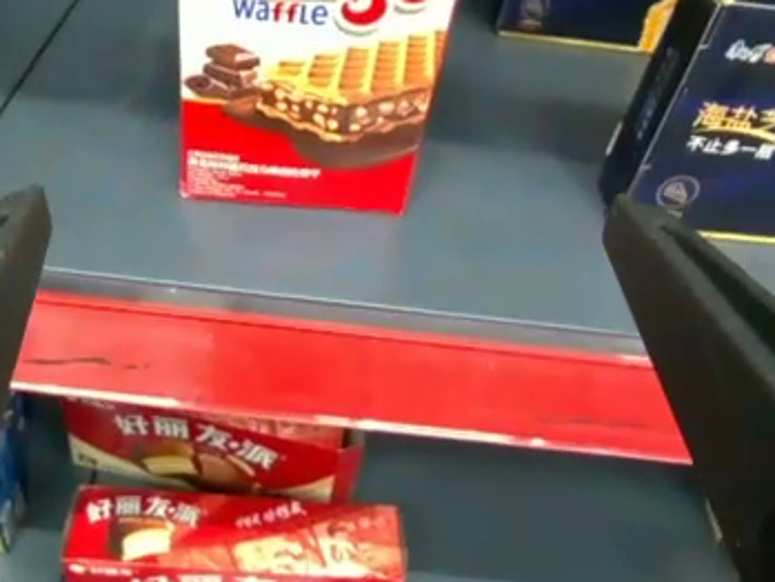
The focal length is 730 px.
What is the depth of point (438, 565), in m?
0.604
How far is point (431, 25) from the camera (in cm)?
25.4
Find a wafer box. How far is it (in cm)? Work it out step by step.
Pixel: (329, 16)
Edge pixels: (178, 24), (449, 24)
Apparent size = 449 - 178 = 271 px
Physical size ≈ 9.5 cm
Depth = focal length · physical size / apparent size = 730 · 9.5 / 271 = 25.6 cm
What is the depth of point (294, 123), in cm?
28.3
